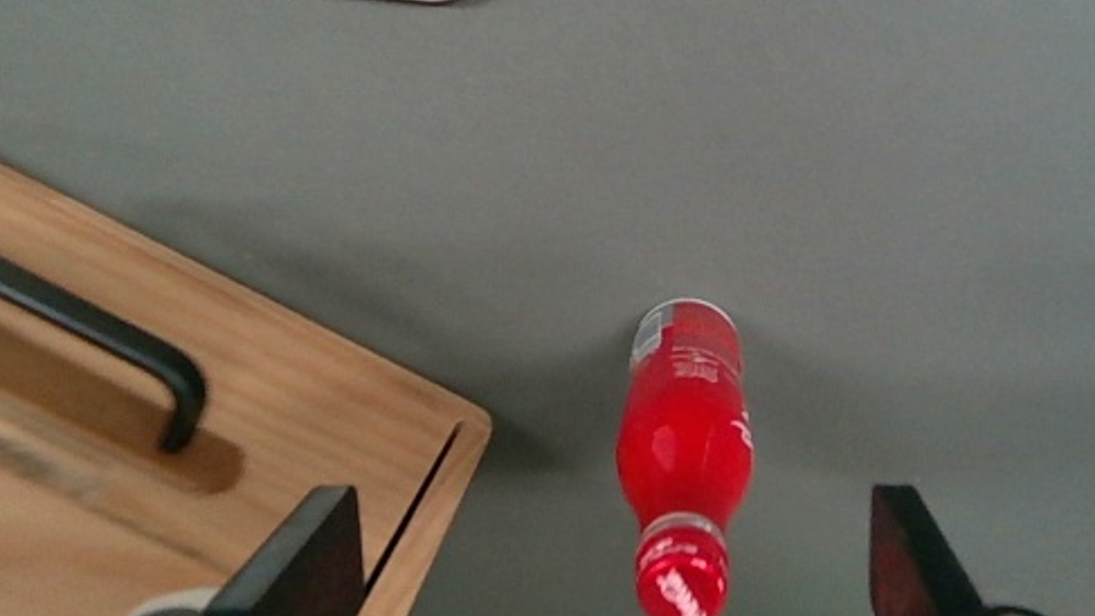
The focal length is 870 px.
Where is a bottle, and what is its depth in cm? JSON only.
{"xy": [686, 450], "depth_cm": 30.3}
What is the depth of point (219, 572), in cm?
26.8
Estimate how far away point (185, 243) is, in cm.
42.1
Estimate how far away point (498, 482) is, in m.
0.450
